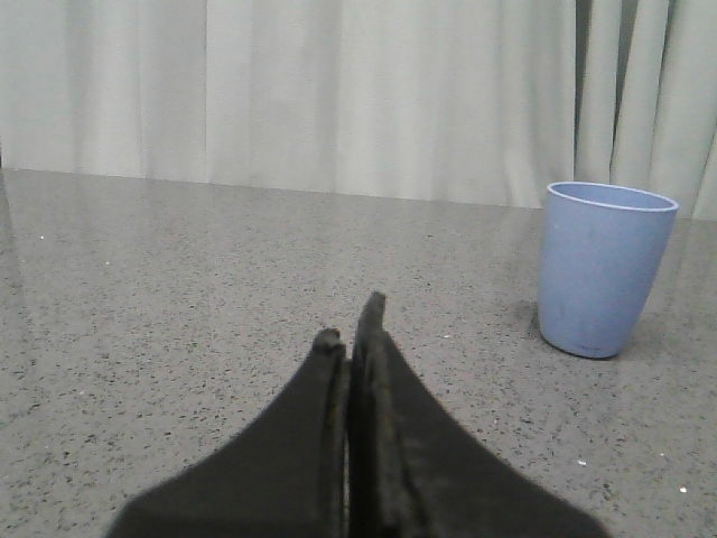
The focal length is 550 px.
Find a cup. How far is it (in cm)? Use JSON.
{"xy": [606, 232], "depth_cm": 32.9}
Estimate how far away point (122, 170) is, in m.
0.779
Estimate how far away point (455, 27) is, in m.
0.715
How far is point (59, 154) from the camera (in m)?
0.773
